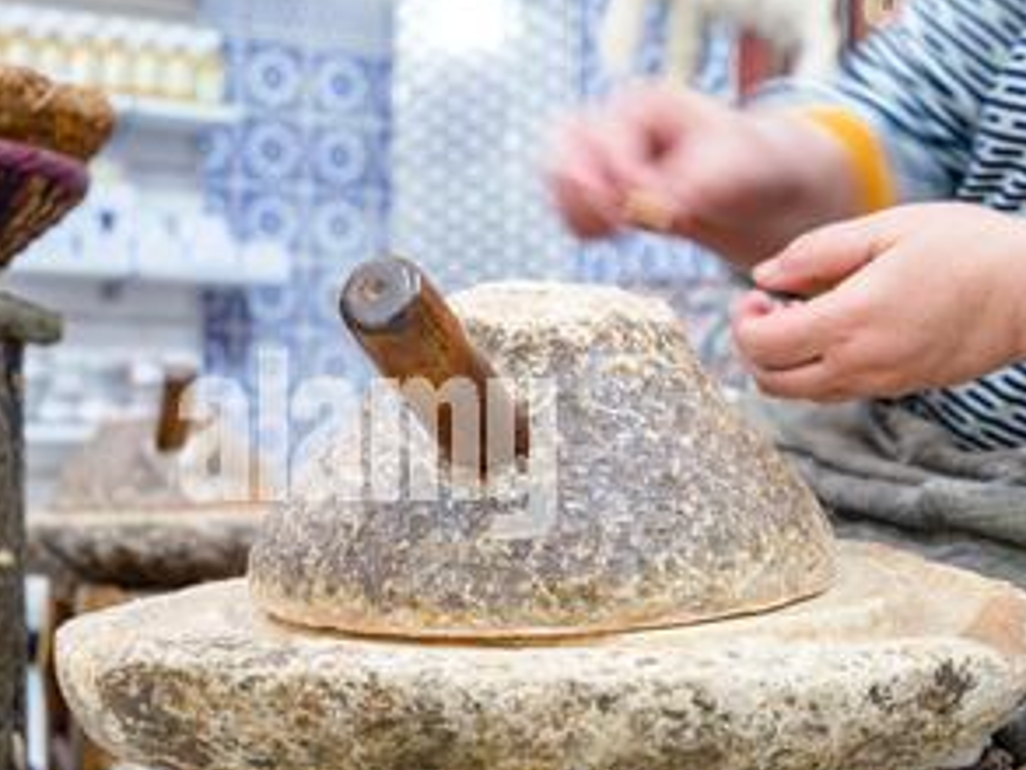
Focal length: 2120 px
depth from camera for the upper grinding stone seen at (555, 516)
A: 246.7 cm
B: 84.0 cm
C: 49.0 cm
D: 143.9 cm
B
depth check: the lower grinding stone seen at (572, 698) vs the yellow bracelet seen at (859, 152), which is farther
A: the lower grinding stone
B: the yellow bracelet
B
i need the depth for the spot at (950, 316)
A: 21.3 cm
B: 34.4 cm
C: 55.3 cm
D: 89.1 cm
D
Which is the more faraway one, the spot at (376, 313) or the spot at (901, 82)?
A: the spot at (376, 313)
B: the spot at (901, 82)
B
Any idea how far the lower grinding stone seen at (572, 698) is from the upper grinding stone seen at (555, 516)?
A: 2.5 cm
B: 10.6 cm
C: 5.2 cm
B
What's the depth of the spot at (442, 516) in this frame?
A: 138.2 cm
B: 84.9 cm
B
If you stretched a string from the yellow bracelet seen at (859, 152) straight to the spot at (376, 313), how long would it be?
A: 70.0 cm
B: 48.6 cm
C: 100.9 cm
B
